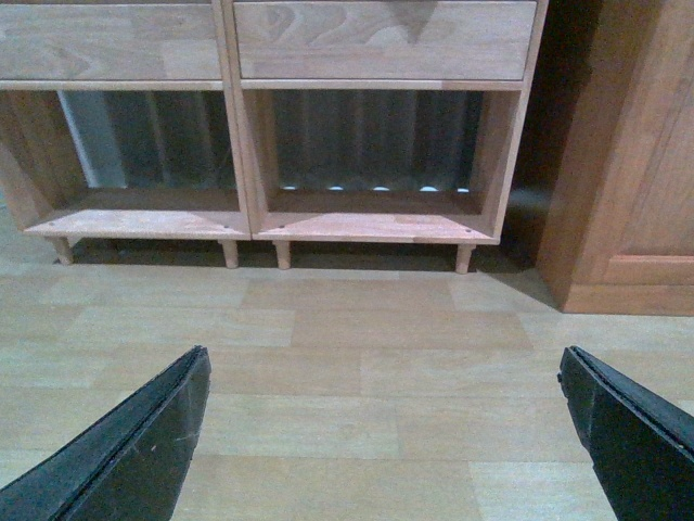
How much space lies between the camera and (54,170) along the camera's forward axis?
107.7cm

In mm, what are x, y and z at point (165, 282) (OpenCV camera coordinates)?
(-438, 41, 1038)

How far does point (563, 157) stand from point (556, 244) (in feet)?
0.624

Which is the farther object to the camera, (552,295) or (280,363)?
(552,295)

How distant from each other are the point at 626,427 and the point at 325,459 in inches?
25.82

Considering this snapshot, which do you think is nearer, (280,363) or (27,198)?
(280,363)

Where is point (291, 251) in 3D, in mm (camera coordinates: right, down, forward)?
(-149, -38, 1151)

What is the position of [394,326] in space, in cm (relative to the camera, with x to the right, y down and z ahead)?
(10.0, 12.9, 92.3)

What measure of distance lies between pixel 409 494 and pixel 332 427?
162mm

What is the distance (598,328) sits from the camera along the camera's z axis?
916mm

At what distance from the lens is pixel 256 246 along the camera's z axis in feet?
3.828

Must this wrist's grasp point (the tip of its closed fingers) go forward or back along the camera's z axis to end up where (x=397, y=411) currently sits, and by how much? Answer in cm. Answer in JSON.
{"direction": "forward", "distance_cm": 64.8}

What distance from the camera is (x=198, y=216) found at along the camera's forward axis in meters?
1.096

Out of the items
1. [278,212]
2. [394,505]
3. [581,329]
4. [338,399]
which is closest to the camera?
[394,505]

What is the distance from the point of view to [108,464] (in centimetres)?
6.6

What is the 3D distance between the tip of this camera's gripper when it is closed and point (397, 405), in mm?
700

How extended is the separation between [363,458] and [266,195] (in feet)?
2.285

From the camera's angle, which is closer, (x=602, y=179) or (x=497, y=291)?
(x=602, y=179)

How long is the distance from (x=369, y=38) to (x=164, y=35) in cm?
39.2

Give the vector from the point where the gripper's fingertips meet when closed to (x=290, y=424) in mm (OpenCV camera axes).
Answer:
(-104, 244, 622)

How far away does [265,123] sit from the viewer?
1.071 meters

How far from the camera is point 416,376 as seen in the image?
2.670 ft

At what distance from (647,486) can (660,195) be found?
953 mm

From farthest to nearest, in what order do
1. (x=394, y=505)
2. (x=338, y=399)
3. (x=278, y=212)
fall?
(x=278, y=212)
(x=338, y=399)
(x=394, y=505)

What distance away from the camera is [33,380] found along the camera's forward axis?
2.600 feet

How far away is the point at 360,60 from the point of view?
2.754ft

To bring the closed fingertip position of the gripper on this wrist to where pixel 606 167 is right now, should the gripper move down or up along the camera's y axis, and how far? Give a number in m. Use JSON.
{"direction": "up", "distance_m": 0.206}
